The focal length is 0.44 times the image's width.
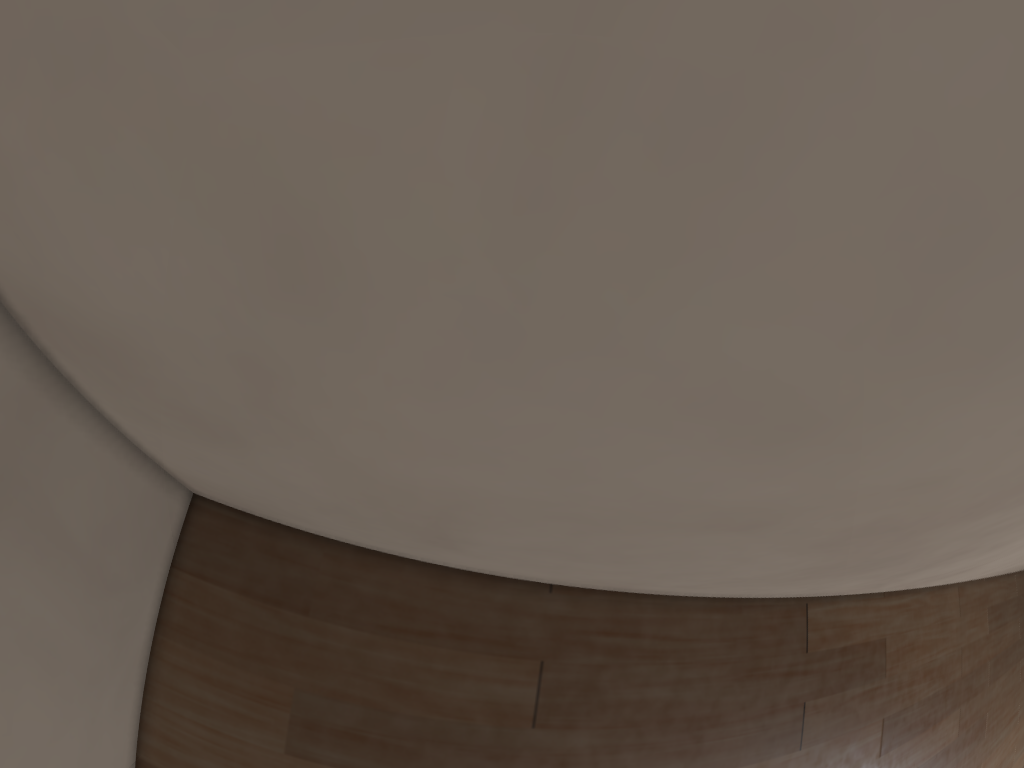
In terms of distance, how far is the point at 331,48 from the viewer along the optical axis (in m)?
0.090

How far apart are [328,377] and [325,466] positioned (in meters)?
0.175

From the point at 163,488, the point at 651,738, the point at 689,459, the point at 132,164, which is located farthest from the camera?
the point at 651,738

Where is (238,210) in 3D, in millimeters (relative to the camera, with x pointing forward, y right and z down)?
(141, -105, -67)

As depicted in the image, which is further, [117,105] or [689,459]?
[689,459]

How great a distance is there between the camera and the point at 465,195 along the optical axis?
0.131m

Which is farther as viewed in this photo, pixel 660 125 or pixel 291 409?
pixel 291 409

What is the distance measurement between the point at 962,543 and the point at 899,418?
0.703 meters

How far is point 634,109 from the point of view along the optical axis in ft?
0.326

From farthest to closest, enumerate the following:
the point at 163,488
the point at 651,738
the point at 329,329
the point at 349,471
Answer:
1. the point at 651,738
2. the point at 163,488
3. the point at 349,471
4. the point at 329,329

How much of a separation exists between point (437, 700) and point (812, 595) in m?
0.976

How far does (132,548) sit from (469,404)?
0.697 metres

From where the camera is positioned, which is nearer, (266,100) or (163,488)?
(266,100)

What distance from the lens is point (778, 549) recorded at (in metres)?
0.467

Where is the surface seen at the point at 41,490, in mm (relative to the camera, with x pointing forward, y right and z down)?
(303, -548, 124)

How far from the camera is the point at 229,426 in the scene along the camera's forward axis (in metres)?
0.341

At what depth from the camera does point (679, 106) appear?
0.096 m

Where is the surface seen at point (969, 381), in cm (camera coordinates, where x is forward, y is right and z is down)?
(15.6, 25.6, -0.1)

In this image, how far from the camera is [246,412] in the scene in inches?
12.06

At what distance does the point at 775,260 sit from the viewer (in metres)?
0.132

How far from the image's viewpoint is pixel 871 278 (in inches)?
4.97

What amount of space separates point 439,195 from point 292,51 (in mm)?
66

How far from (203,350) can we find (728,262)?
0.286m
